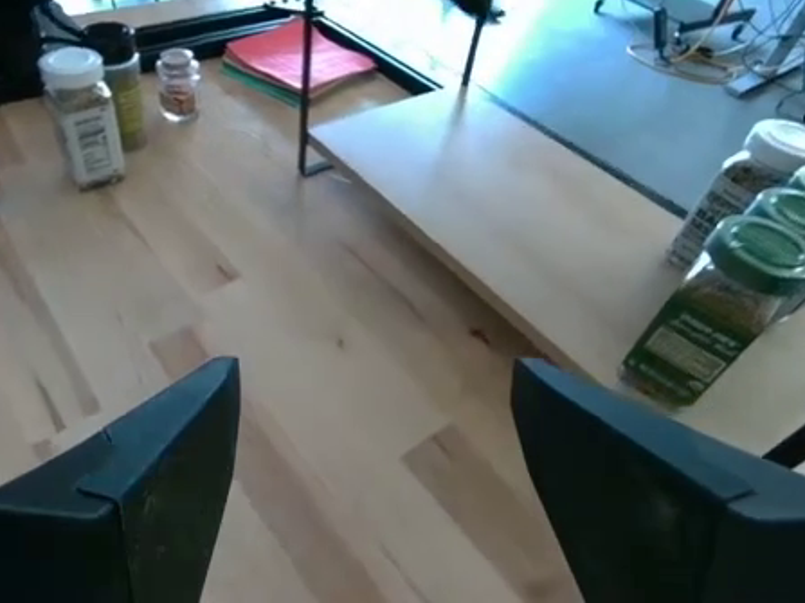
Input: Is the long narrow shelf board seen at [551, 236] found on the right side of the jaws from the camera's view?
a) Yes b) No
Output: a
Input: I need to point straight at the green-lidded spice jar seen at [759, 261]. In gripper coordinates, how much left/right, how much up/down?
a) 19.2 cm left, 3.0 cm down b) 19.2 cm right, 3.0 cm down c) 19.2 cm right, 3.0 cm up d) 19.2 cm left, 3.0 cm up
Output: b
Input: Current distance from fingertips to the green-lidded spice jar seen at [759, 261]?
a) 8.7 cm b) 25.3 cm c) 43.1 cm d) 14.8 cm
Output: b
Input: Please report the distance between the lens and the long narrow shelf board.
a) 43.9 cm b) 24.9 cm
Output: a
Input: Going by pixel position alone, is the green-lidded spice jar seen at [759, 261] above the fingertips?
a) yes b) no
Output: a
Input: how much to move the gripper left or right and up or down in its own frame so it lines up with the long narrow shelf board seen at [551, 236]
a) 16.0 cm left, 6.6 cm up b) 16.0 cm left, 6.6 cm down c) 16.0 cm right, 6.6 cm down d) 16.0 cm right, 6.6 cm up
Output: c
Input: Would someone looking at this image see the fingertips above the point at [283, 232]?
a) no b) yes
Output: a
